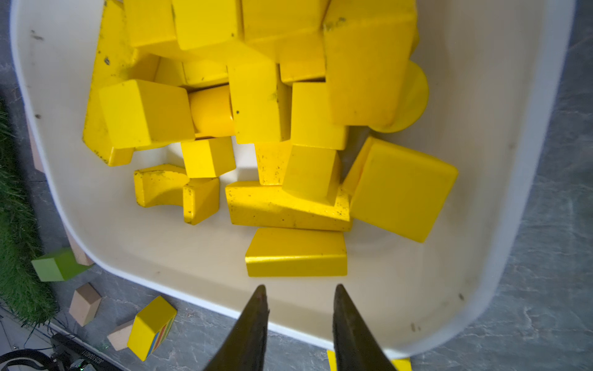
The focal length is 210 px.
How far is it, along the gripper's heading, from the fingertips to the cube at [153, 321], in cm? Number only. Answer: 7.1
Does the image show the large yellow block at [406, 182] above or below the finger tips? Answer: above
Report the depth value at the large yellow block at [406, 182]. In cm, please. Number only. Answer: 7.4
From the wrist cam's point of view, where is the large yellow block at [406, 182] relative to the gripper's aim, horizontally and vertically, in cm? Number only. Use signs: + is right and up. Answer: 3.8, 5.4
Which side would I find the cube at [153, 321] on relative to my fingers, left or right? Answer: left
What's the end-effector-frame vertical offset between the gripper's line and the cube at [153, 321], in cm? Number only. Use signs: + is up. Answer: -13.5
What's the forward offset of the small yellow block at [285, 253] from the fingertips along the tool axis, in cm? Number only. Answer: 3.1
